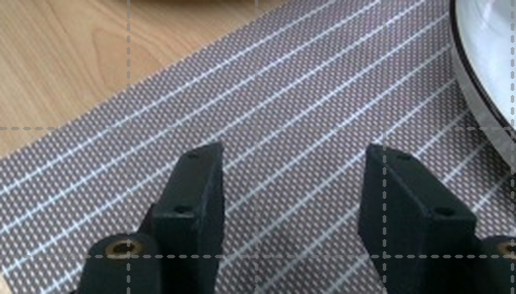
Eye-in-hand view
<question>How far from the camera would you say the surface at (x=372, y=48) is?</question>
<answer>17.9 centimeters</answer>
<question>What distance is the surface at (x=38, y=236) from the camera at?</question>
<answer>12.6 centimeters</answer>
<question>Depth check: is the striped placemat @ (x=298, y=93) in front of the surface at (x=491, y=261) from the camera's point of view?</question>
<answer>no</answer>
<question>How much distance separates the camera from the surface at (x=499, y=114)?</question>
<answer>11.8 centimeters</answer>
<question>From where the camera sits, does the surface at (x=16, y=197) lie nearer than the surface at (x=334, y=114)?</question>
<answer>yes</answer>
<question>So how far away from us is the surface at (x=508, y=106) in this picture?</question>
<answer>15.0 centimeters</answer>
